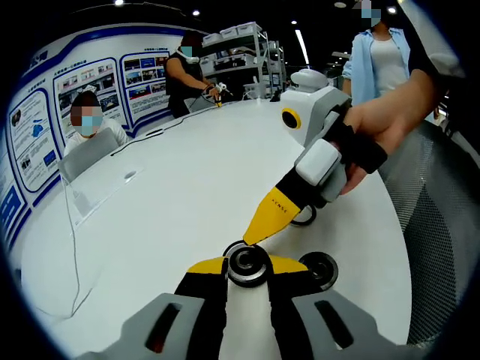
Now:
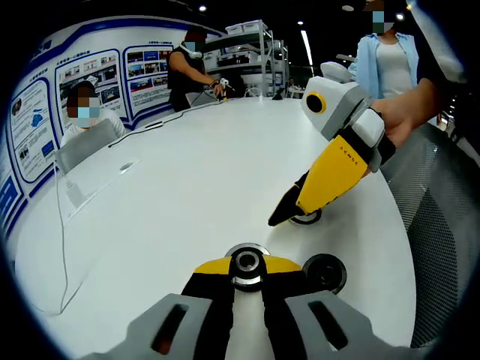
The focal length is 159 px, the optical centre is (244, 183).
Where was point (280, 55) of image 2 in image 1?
[276, 56]
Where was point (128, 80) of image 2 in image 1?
[126, 88]
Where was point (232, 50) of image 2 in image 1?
[228, 53]
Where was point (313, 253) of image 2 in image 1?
[306, 252]
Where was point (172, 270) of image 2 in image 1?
[178, 271]
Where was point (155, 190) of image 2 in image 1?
[159, 198]
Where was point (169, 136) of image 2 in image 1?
[170, 144]
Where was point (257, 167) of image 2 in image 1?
[255, 172]
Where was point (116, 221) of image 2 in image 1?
[123, 228]
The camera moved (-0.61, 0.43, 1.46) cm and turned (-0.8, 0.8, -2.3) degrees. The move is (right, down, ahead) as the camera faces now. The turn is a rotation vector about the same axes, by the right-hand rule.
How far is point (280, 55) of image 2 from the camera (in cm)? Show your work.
Same point in image 1: (276, 56)
Lens distortion: too large to triangulate
Depth by eye ≈ 261.2 cm
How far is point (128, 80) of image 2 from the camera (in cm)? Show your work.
Same point in image 1: (126, 88)
Lens distortion: too large to triangulate
Depth by eye ≈ 133.9 cm
